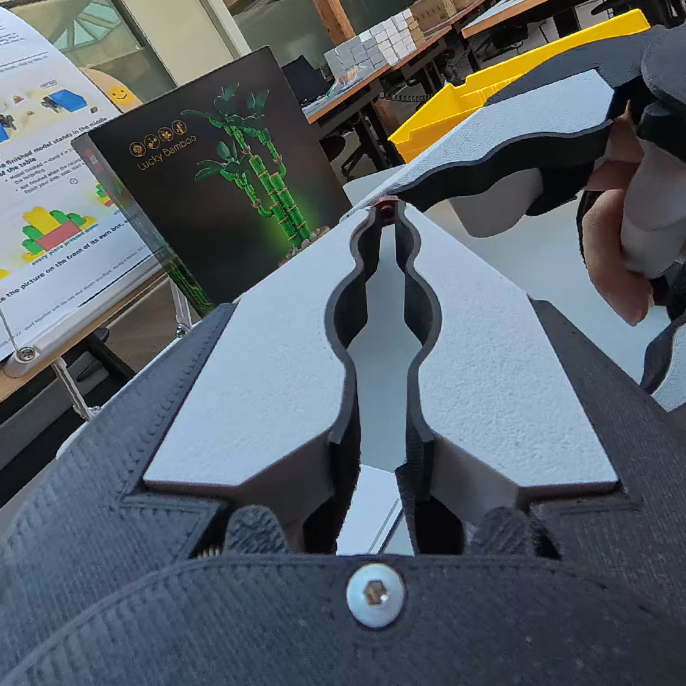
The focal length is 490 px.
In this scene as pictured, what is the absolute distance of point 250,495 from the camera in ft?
0.230

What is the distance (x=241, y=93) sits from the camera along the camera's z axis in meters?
0.437

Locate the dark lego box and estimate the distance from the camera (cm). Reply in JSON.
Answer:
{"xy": [224, 175], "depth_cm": 44.5}

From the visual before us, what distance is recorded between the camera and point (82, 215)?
48.6cm

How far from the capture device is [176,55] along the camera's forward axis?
4.610 meters

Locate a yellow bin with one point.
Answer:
[502,74]

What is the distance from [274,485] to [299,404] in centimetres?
1.3

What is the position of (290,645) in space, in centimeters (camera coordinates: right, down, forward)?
(-0.4, 2.8, 5.4)

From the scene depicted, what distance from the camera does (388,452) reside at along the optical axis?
33.6 centimetres

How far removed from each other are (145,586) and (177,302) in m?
0.585

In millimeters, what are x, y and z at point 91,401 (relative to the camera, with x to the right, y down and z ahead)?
(-633, 128, 1370)

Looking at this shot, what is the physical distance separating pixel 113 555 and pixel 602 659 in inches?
2.10

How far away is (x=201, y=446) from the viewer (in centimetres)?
7.5

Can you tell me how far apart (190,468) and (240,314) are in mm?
32

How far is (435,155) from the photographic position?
0.149m

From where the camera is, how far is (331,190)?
1.693 feet
